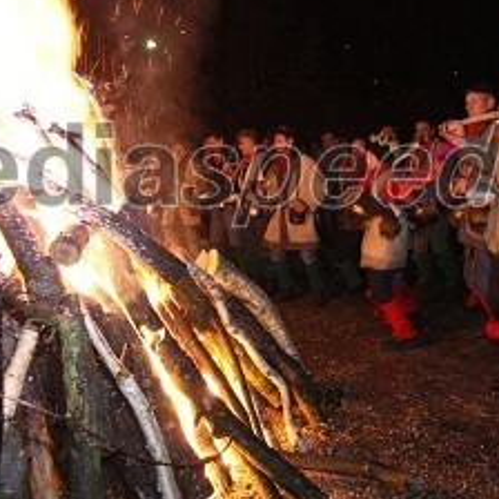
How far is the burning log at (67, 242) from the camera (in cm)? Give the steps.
Opposite edges: (80, 223), (59, 265)
True size ≈ 26.0 cm
Size in pixels = √((80 - 59)² + (265 - 223)²) = 47 px
Focal length ≈ 690 px
Depth = focal length · true size / size in pixels = 690 · 26.0 / 47 = 381.7 cm
